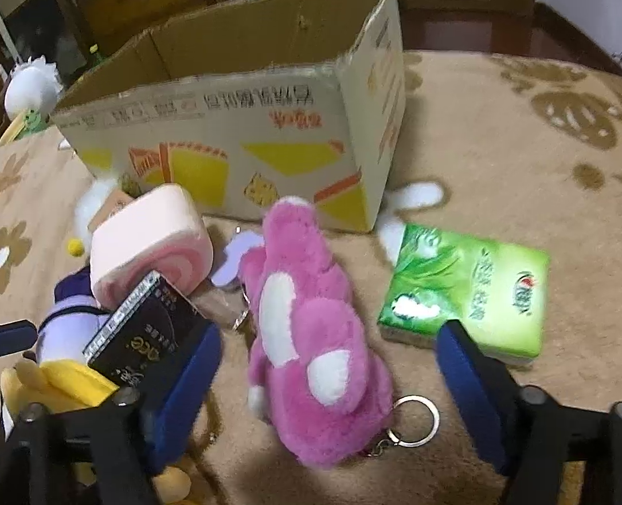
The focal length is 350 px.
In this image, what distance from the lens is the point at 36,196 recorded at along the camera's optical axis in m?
0.358

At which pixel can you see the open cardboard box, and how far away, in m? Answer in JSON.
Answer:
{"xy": [239, 121], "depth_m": 0.162}

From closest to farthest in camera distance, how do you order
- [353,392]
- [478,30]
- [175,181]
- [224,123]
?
[353,392]
[224,123]
[175,181]
[478,30]

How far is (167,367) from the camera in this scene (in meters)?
0.086

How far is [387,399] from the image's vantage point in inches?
4.89

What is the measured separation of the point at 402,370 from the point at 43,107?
124.4 centimetres

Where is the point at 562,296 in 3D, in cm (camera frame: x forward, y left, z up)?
(15.3, -13.3, -2.6)

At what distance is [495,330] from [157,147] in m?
0.209

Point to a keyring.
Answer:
[308, 338]

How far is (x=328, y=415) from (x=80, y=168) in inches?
15.89

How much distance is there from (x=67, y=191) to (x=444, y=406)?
0.412 m

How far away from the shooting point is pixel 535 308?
0.417ft

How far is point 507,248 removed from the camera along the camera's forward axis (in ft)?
0.473

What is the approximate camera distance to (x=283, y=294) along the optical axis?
14.4 centimetres

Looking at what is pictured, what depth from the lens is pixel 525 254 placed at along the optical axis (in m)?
0.140

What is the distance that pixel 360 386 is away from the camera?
0.357 ft

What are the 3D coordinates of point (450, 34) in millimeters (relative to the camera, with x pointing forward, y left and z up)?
(1295, -628, 987)

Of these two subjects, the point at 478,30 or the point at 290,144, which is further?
the point at 478,30

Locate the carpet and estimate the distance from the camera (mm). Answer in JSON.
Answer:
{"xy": [617, 194], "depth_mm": 169}

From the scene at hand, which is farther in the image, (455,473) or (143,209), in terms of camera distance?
(143,209)

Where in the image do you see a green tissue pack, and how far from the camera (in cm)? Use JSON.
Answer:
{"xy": [468, 292], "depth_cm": 14.0}
